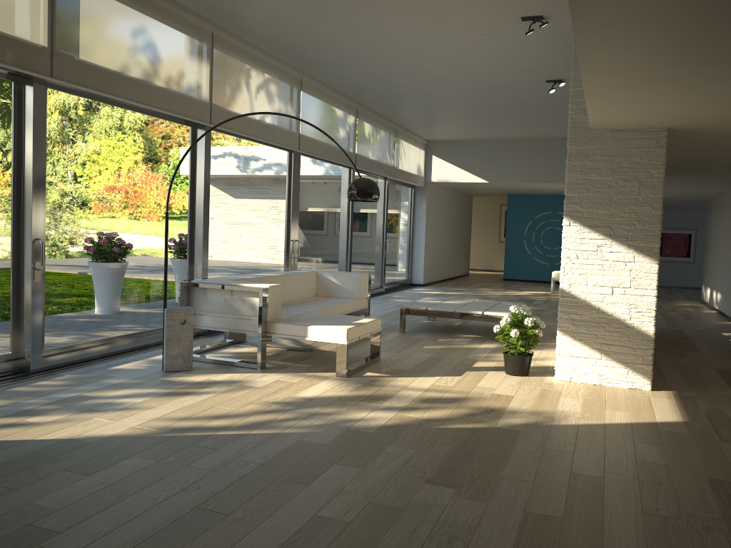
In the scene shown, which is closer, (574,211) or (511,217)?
(574,211)

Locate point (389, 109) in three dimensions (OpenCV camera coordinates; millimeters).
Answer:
(377, -2468, 9990)

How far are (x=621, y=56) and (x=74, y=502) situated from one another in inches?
119

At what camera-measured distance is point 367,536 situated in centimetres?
231

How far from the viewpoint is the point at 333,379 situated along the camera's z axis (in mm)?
4707

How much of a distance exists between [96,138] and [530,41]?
4.14 meters

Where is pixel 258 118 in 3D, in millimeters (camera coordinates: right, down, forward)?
(-1173, -1625, 6959)

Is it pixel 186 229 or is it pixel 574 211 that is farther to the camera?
pixel 186 229

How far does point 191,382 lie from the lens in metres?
4.48

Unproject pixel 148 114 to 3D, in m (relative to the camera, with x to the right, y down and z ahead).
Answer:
(-1.90, -1.32, 5.53)

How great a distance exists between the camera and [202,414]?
373cm

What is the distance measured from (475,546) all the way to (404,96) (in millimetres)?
7566

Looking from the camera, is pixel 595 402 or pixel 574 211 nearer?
pixel 595 402

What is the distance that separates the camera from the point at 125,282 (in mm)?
5398

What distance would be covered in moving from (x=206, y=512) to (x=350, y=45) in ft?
17.4

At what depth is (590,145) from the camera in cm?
482

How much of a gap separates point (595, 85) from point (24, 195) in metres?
3.82

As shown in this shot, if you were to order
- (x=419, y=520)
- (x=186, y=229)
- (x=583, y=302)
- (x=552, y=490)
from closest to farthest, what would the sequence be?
(x=419, y=520) < (x=552, y=490) < (x=583, y=302) < (x=186, y=229)

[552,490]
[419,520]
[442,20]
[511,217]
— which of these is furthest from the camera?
[511,217]

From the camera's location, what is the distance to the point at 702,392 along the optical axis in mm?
4742

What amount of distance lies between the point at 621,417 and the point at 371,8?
152 inches

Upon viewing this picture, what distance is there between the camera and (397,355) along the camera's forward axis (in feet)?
18.8

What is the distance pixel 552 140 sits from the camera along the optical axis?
1230cm
